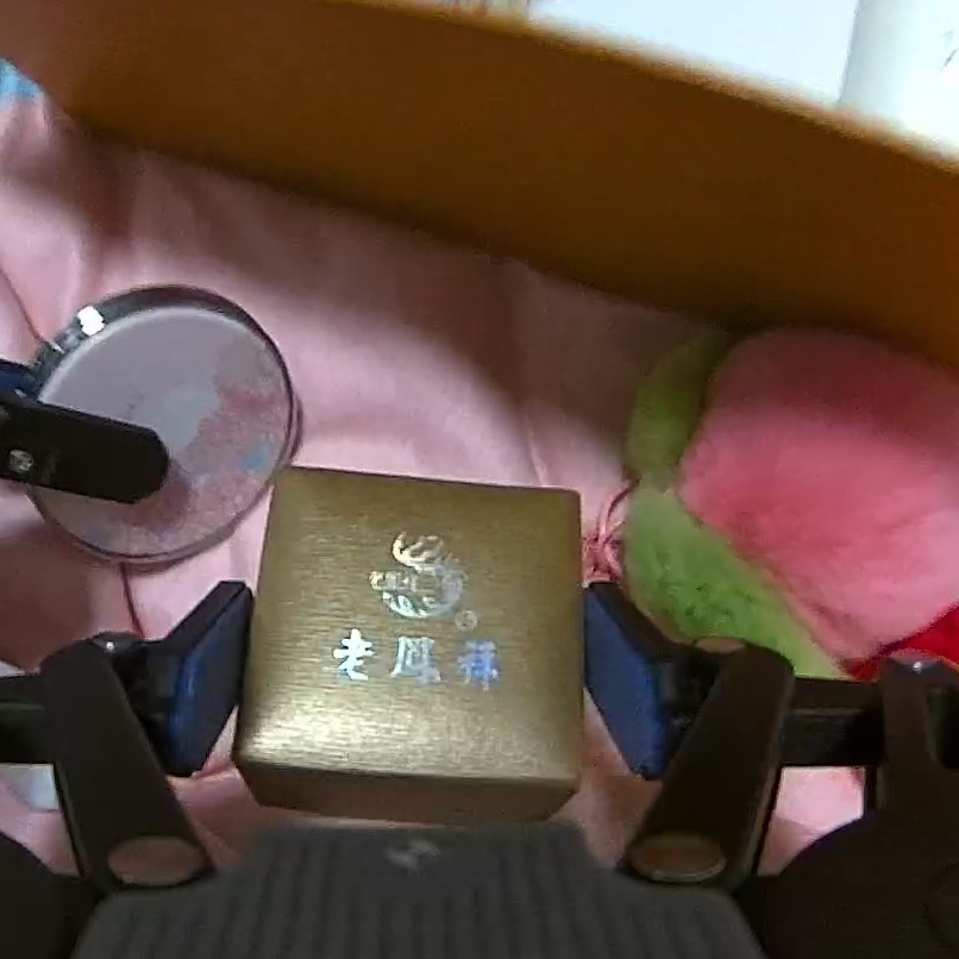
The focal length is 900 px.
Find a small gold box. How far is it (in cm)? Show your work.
Pixel: (418, 668)
Opposite edges: (250, 636), (582, 663)
Span in the image = sqrt((582 - 250)^2 + (663 - 636)^2) = 333 px
True span: about 4.9 cm
Depth = focal length * true span / span in the image = 900 * 4.9 / 333 = 13.2 cm
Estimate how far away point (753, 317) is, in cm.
20.9
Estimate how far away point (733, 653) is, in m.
0.10
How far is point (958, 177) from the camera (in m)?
0.11
